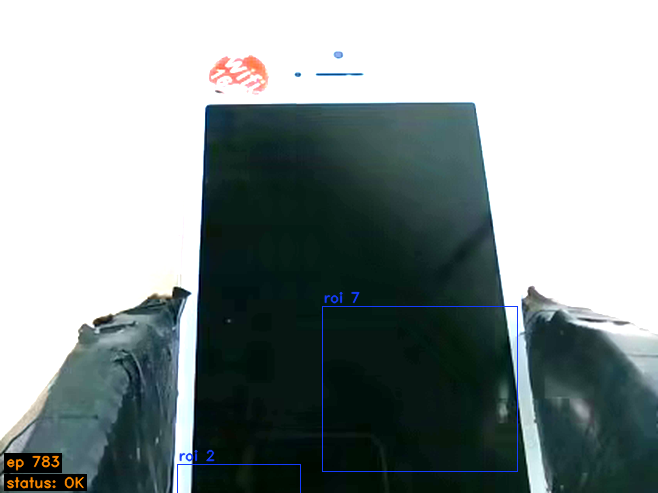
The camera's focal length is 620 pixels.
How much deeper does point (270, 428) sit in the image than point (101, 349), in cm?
2.3 cm
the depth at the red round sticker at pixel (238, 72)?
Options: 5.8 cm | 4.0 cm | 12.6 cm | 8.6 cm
12.6 cm
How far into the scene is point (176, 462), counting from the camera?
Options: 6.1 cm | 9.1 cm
9.1 cm
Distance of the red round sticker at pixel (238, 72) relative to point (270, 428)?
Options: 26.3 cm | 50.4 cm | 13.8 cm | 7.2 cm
7.2 cm
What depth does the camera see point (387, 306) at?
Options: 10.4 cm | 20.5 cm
10.4 cm
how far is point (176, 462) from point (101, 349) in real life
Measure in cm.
2.9 cm
